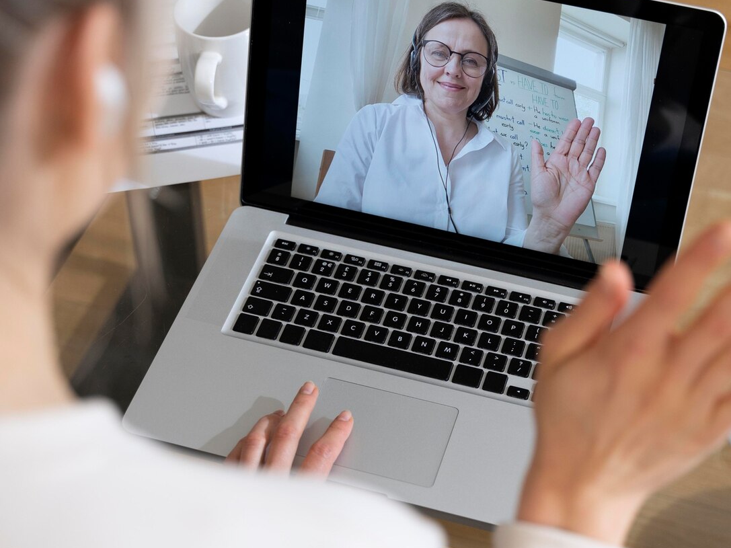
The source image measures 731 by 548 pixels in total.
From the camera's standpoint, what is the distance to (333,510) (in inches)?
17.7

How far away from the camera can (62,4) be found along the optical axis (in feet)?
1.20

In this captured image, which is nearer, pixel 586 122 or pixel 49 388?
pixel 49 388

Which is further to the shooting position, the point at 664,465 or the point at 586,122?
the point at 586,122

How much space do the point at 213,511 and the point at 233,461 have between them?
512mm

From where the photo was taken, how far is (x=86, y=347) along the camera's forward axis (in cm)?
104

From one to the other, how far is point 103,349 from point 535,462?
58cm

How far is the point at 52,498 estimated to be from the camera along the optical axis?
40cm

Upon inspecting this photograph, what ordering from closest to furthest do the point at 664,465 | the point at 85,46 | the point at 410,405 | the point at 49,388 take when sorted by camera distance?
the point at 85,46
the point at 49,388
the point at 664,465
the point at 410,405

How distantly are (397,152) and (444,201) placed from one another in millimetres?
71

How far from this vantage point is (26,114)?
0.38 meters

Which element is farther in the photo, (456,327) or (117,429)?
(456,327)

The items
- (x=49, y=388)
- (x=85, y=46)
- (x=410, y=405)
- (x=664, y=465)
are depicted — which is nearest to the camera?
(x=85, y=46)

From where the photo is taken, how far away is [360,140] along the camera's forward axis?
1039 mm

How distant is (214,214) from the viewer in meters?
1.15

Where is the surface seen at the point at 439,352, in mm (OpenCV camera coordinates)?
(76, 80, 1005)

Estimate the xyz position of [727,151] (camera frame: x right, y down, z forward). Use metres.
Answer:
(0.46, -0.15, 1.22)

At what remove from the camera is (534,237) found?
3.42ft

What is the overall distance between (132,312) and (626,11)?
0.59m

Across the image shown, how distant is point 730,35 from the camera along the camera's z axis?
2.24 metres

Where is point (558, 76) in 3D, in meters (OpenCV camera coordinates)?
(0.19, -0.20, 0.97)

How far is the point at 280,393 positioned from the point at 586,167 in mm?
383

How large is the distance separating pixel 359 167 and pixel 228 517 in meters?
0.67
